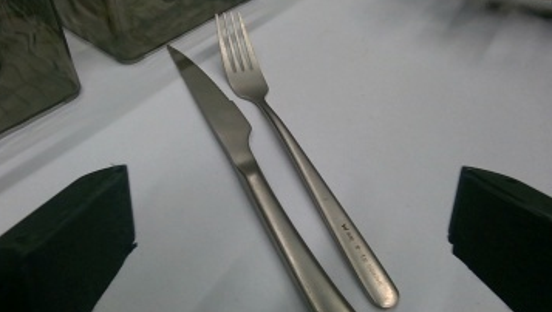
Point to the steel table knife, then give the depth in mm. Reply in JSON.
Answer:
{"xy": [258, 187], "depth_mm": 165}

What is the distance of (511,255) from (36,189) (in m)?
0.179

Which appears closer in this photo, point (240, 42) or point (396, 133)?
point (396, 133)

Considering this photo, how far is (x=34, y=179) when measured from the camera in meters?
0.154

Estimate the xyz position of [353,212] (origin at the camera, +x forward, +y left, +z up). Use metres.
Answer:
(0.169, -0.038, -0.028)

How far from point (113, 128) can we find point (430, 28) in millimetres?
280

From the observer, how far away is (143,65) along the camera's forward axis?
0.715 feet

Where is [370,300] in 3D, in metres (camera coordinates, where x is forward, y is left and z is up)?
(0.141, -0.039, -0.060)

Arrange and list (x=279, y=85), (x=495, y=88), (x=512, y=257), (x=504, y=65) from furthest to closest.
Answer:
(x=504, y=65) → (x=495, y=88) → (x=279, y=85) → (x=512, y=257)

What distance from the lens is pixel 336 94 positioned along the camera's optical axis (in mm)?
228

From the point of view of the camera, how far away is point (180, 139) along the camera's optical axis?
0.599 ft

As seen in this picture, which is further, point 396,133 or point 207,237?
point 396,133

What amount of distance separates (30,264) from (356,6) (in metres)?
0.326

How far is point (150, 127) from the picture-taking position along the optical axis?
185 millimetres

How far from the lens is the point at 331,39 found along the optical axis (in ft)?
0.892

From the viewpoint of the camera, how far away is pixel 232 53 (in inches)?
9.15

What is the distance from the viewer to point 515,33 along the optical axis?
323mm

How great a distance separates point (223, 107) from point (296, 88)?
54 mm
